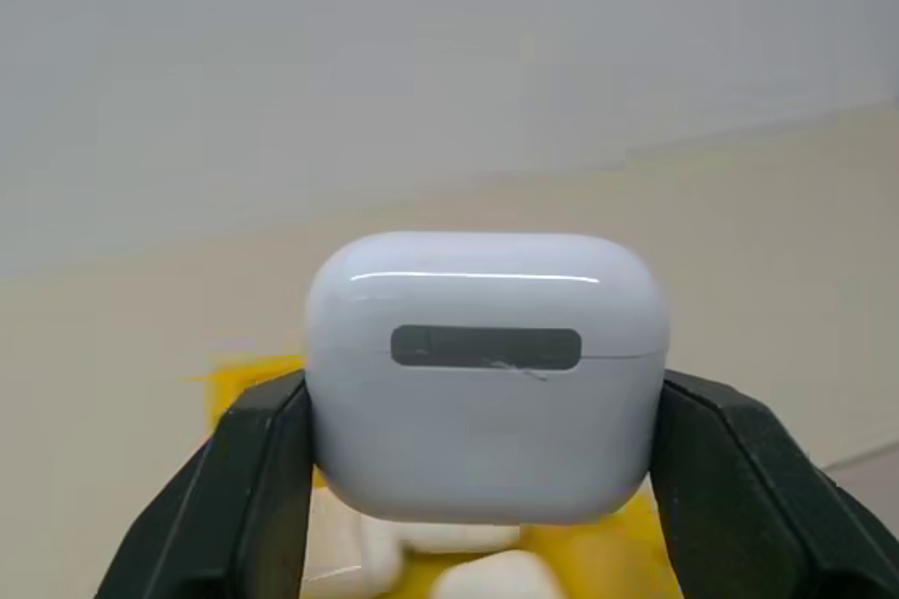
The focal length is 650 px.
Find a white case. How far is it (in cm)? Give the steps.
Pixel: (485, 367)
Edges: (307, 378), (662, 378)
Size in the image = 662 - 307 = 355 px
Actual size: about 4.6 cm
Distance from the camera = focal length * actual size / size in the image = 650 * 4.6 / 355 = 8.4 cm
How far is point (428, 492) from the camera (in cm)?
8.9
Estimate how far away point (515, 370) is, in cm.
8.3
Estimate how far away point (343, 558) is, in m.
0.206
